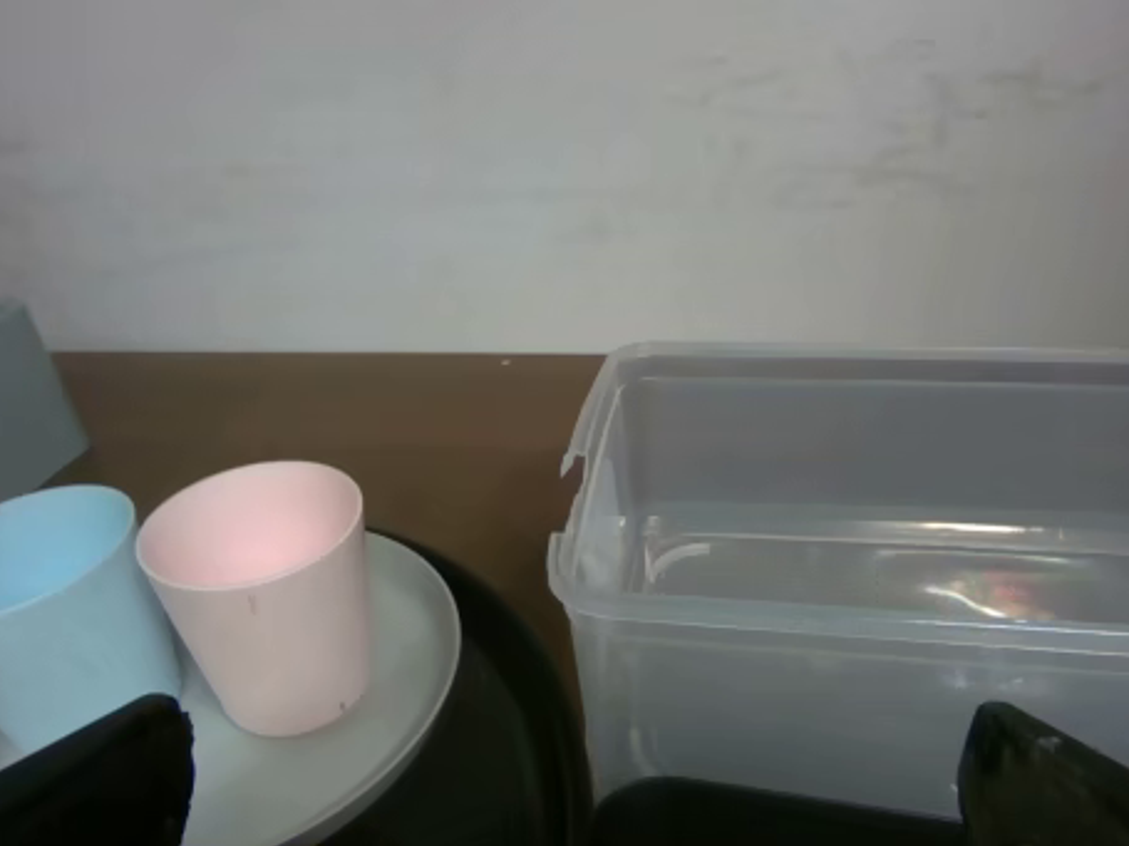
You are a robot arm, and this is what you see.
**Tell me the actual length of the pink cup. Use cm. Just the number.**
9.6

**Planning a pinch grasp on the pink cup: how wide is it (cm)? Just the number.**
6.1

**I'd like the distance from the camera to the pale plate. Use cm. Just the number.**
28.6

